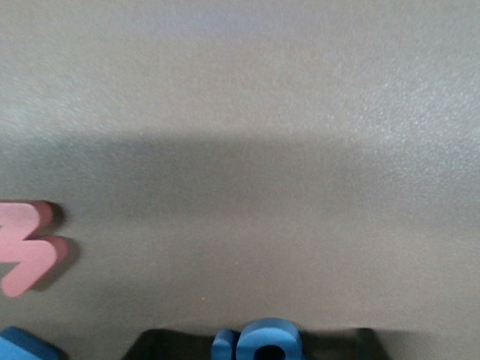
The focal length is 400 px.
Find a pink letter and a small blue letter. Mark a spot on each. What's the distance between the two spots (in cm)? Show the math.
Pink letter: pixel (19, 244), depth ≈ 13.7 cm
Small blue letter: pixel (260, 357), depth ≈ 14.5 cm
Gap across the image ≈ 9.4 cm
Depth gap = 14.5 - 13.7 = 0.8 cm
Straight-line distance = sqrt(gap across the image^2 + depth gap^2) = sqrt(9.4^2 + 0.8^2) = 9.4 cm
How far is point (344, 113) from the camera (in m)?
0.137
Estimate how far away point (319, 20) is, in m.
0.133
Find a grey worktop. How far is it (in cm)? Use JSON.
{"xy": [365, 104], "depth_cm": 13.6}
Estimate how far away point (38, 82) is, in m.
0.137
